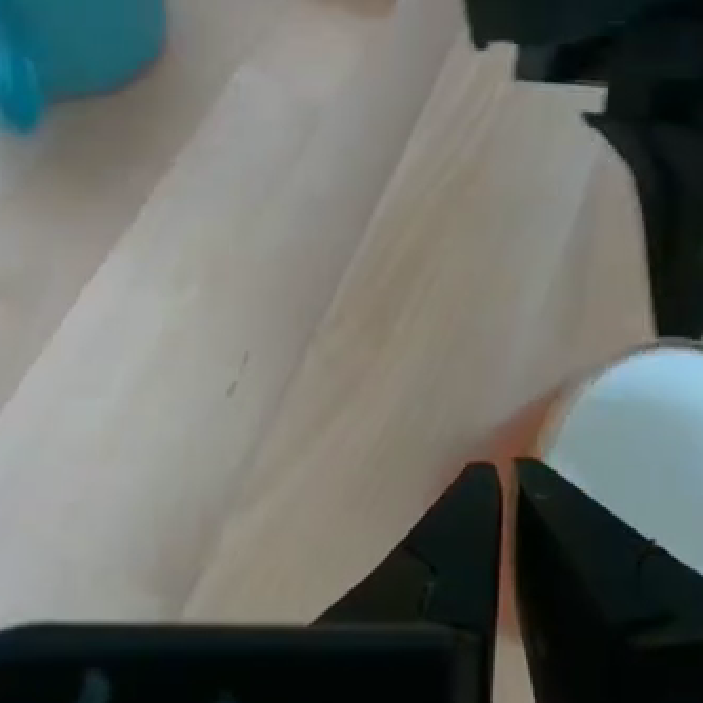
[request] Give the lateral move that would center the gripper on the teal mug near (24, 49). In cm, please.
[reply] Left 16.5 cm
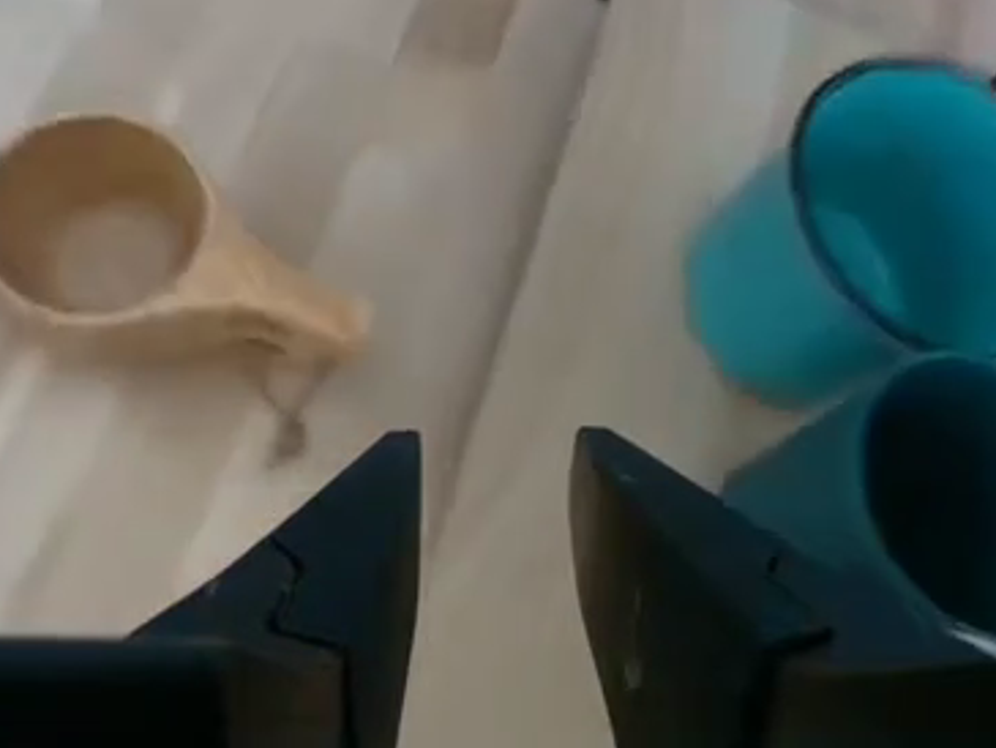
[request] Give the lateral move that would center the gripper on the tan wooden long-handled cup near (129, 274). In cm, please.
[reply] Left 13.4 cm
